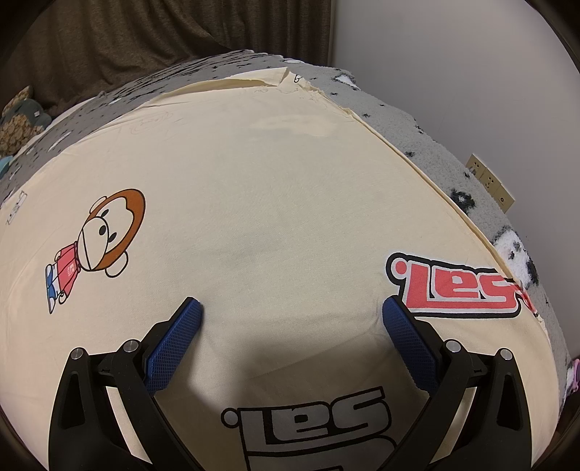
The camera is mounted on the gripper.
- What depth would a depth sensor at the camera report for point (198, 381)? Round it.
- about 8 cm
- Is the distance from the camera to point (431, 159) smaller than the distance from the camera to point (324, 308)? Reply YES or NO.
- NO
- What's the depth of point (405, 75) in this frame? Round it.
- about 77 cm
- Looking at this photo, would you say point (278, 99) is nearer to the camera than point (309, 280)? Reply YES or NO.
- NO
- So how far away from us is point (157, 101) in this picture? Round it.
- about 27 cm
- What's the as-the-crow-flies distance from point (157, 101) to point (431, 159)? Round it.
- about 40 cm
